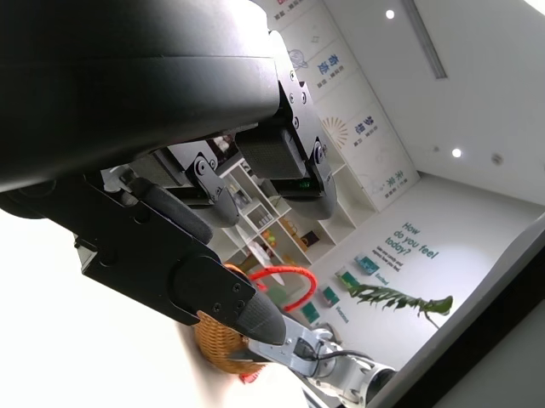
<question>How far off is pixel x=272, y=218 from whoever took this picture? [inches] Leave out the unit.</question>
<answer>153.8</answer>
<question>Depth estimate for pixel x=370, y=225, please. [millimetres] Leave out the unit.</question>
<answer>4025</answer>
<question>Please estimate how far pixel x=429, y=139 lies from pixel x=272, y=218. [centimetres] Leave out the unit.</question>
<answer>186.9</answer>
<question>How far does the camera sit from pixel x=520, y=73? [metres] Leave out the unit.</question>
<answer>2.059</answer>
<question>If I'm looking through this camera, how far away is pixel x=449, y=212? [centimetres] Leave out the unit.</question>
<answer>335.6</answer>
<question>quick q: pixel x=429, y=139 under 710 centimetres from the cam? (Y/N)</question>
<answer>Y</answer>
